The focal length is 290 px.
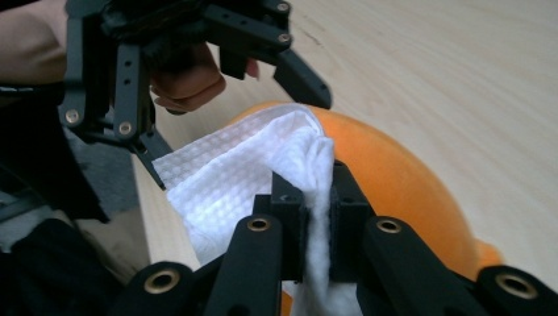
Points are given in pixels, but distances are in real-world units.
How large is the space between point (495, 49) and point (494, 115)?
0.116m

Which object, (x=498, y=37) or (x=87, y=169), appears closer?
(x=498, y=37)

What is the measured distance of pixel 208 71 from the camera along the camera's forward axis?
0.600 ft

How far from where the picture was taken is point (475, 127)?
0.855 feet

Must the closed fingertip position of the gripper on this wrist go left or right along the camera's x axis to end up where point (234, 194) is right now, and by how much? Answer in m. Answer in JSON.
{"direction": "left", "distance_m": 0.025}

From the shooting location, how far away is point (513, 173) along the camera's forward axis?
227 mm

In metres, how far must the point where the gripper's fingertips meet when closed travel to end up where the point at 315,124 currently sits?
0.023

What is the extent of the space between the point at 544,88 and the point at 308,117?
0.304 m

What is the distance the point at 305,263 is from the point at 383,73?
0.300 meters

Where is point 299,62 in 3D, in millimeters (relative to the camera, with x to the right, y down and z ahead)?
(11, -51, 152)

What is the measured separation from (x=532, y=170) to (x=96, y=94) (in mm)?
305

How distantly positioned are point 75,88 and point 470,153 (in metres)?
0.282

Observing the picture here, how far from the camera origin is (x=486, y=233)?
7.86 inches

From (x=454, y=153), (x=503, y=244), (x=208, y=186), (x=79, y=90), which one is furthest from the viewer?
(x=454, y=153)

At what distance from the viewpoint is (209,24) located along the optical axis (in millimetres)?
153

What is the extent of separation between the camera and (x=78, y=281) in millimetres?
245

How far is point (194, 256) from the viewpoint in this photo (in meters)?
0.215

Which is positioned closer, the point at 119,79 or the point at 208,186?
the point at 208,186

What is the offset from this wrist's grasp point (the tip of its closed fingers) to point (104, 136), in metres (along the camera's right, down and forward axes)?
(-0.087, -0.018, 0.016)

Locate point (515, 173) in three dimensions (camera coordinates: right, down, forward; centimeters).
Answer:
(19.0, 1.1, 22.6)

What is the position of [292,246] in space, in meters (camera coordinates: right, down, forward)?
(0.004, 0.023, 0.075)

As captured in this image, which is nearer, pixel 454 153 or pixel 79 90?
pixel 79 90

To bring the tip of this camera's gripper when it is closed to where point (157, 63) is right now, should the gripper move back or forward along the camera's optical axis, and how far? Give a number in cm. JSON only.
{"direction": "forward", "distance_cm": 3.8}

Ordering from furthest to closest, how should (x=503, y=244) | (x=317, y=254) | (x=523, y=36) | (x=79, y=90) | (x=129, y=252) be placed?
(x=523, y=36), (x=129, y=252), (x=503, y=244), (x=79, y=90), (x=317, y=254)

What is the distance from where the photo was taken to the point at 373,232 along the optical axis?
6.6cm

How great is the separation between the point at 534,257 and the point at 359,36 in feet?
1.006

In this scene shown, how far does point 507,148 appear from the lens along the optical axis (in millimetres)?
242
